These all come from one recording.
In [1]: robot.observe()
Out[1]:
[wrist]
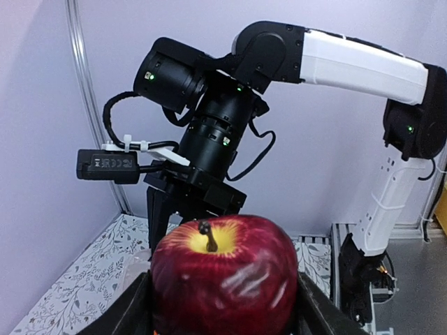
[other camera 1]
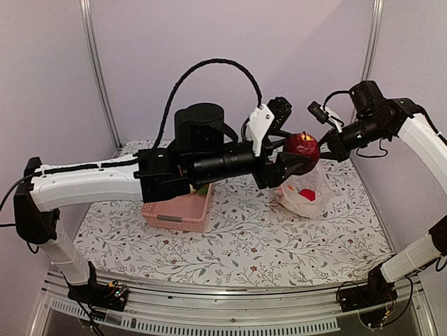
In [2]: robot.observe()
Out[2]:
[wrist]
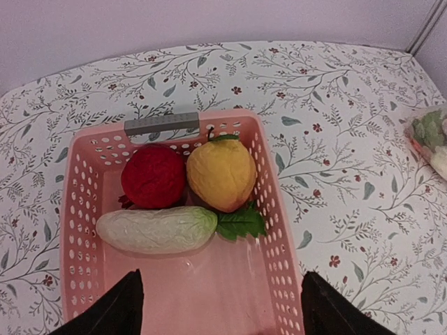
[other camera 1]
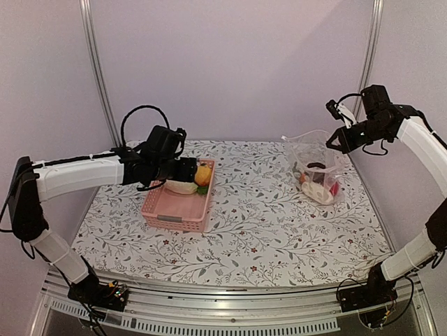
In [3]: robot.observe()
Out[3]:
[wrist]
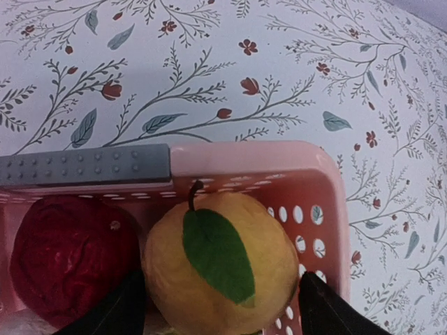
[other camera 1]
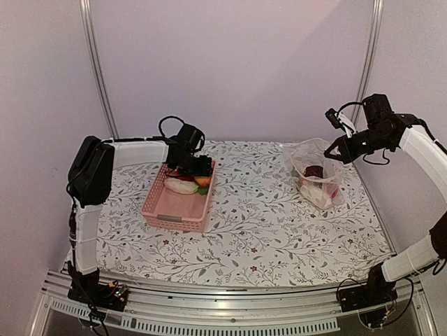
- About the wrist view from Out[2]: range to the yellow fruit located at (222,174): 9.1 inches.
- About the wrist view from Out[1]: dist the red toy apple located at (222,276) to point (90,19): 31.2 inches.
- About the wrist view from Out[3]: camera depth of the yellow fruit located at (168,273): 3.1 inches.
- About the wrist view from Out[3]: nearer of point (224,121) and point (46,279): Point (46,279).
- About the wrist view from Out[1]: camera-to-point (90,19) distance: 22.0 inches.
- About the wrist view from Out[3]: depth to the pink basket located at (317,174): 3.4 inches.
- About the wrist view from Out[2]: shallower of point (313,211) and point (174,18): Point (313,211).
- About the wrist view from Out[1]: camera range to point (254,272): 2.9 inches.
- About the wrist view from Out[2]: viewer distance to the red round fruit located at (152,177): 9.1 inches.
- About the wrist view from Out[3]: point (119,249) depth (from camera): 3.6 inches.
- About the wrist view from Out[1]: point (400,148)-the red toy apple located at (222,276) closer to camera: The red toy apple located at (222,276).
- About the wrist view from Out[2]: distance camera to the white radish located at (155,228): 8.6 inches.
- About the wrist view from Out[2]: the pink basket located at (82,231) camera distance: 8.3 inches.
